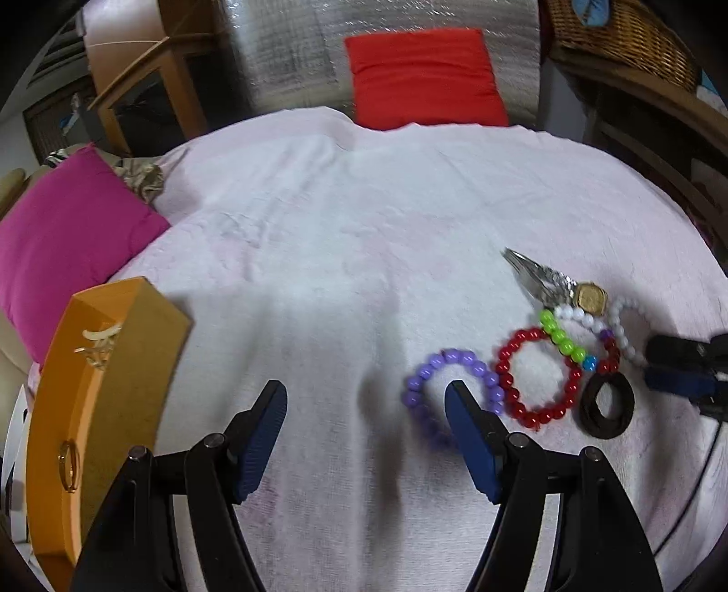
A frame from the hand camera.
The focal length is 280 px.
Q1. If I'm looking through this camera, how far away is the pale pink cloth located at (318, 237)? Measure in cm. Number only.
A1. 25.1

Q2. For this image, determine the depth of the red cushion located at (422, 77). Measure in cm. Number only.
A2. 50.6

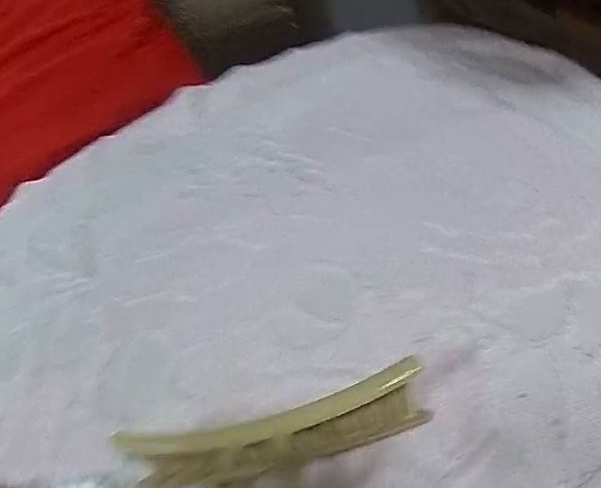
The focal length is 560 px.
Q3. If I'm looking through this camera, how far away is the pale embossed cloth located at (565, 279)? Measure in cm. Number only.
A3. 24.3

Q4. For this image, determine the depth of pixel (228, 92). Measure in cm. Number only.
A4. 58.8

